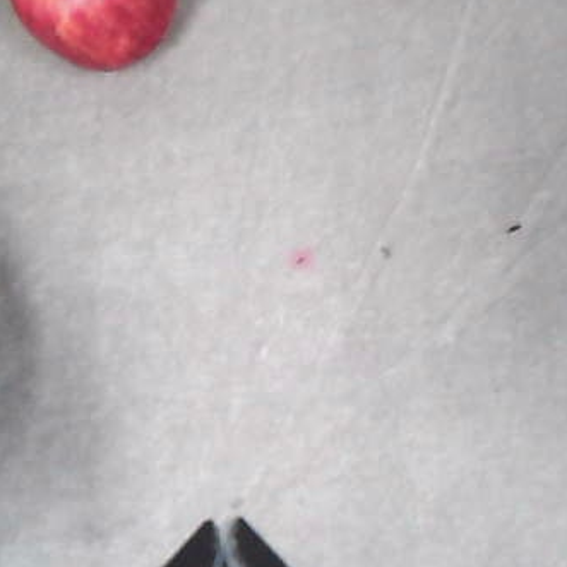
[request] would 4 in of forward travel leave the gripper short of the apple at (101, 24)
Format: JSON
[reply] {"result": true}
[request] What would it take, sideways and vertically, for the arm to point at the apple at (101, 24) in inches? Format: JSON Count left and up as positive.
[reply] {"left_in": 2.2, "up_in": 3.9}
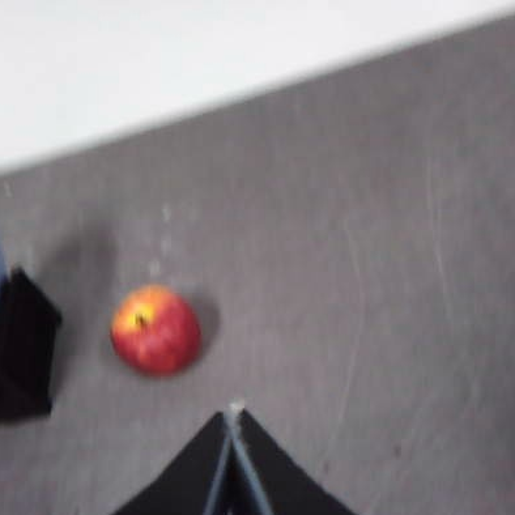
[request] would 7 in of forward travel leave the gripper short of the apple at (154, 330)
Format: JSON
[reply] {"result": true}
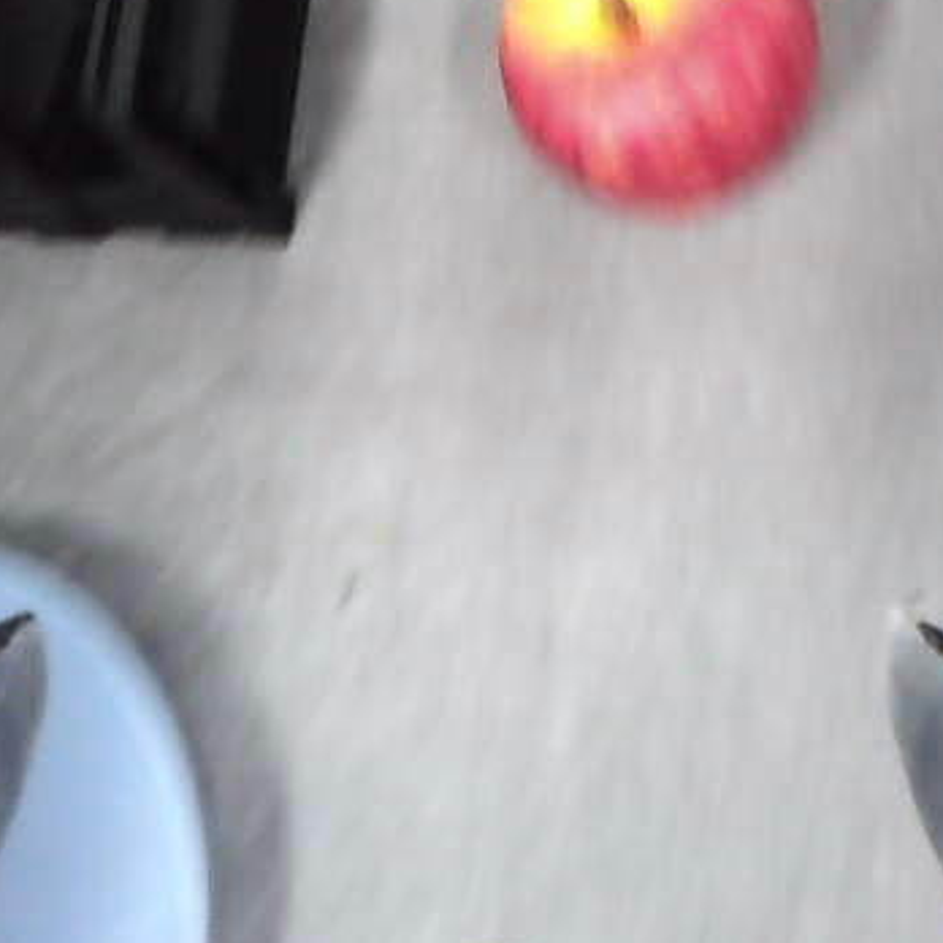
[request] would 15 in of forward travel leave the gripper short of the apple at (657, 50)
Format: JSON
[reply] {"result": false}
